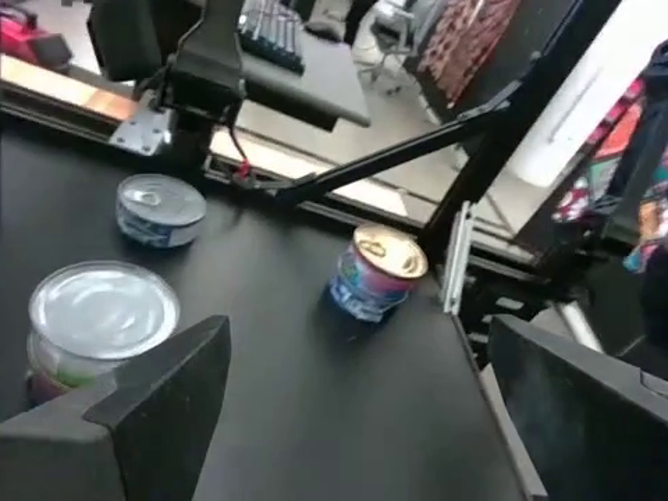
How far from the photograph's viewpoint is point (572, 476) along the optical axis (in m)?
0.078

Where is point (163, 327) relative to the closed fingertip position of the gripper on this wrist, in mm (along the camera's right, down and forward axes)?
(-115, 29, 172)

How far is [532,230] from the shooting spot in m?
2.805

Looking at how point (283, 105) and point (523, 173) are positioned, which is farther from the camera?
point (523, 173)

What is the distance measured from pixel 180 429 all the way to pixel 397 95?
16.053 ft

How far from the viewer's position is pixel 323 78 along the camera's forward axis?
947mm

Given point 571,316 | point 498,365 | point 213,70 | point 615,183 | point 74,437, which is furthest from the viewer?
point 571,316

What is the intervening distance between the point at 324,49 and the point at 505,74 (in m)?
3.144

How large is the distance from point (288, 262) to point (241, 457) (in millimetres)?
239

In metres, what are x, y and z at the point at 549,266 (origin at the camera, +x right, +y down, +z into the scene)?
(0.347, 0.026, 0.737)

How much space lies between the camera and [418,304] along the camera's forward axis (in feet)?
1.840

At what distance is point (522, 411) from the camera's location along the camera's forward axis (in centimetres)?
9.2

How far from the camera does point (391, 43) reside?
14.909 ft

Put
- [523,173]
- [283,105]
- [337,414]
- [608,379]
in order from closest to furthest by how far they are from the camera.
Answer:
1. [608,379]
2. [337,414]
3. [283,105]
4. [523,173]

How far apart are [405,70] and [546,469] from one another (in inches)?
206.00

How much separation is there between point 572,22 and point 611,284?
2.437 m

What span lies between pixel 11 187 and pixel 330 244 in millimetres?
348

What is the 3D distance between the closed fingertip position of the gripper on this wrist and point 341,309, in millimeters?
384

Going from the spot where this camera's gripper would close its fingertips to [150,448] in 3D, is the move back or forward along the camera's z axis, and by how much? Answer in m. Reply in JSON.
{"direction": "back", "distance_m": 0.043}

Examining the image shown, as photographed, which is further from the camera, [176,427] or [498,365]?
[498,365]

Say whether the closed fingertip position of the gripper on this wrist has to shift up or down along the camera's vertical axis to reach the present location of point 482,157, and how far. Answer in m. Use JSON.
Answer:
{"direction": "up", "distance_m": 0.136}

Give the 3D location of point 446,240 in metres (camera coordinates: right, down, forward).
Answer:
(0.156, -0.014, 0.635)

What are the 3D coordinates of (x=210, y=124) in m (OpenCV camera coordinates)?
(-0.146, -0.149, 0.530)

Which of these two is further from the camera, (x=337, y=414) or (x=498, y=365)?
(x=337, y=414)

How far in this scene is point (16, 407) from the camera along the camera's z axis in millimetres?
279

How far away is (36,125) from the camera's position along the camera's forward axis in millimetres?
500

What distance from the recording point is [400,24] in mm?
4449
